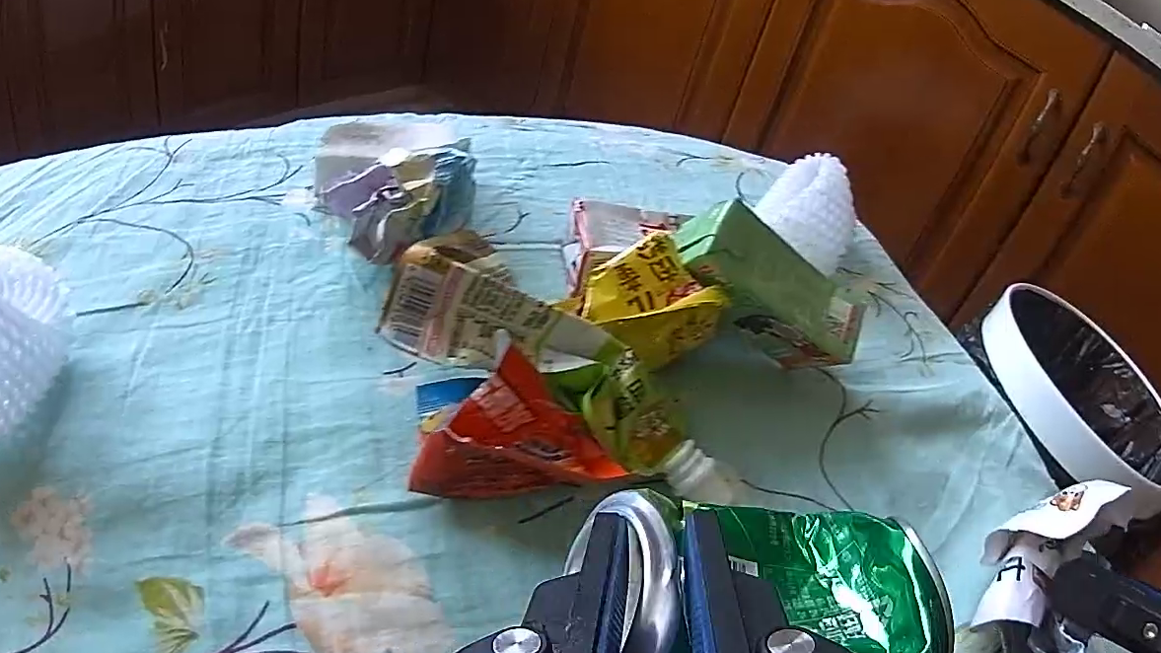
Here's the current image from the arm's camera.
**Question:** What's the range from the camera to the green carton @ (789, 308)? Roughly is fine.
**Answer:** 25 cm

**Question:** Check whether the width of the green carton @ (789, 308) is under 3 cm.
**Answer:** no

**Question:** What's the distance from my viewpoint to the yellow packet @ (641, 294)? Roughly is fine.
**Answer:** 24 cm

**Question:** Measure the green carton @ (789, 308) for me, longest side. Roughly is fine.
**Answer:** 9 cm

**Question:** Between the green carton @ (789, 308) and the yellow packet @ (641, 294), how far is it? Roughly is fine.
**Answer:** 6 cm

